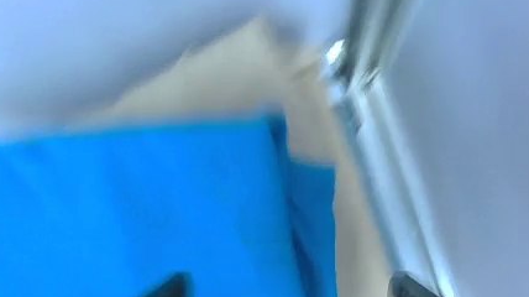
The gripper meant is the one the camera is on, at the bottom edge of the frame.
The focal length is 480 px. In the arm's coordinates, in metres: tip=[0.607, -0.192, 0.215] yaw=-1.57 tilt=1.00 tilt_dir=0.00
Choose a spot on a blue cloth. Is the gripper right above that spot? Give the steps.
Blue cloth: at (35, 236)
Going straight down, the gripper lands at: (290, 287)
Gap right in the image ≈ -0.140 m
Gap up in the image ≈ 0.027 m
Image right, in the arm's axes = (cos(yaw), sin(yaw)) = (cos(-1.57), sin(-1.57)) = (0.001, -1.000)
Image up, in the arm's axes = (-sin(yaw), cos(yaw)) = (1.000, 0.001)
Move = gap right · image right + gap up · image up = -0.140 · (0.001, -1.000) + 0.027 · (1.000, 0.001) = (0.027, 0.140) m
New position = tip + move = (0.607, -0.192) + (0.027, 0.140) = (0.634, -0.052) m
Distance to move = √(0.027² + 0.140²) = 0.143 m
Lined up (within 0.02 m)? 0.143 ≥ 0.02, so no
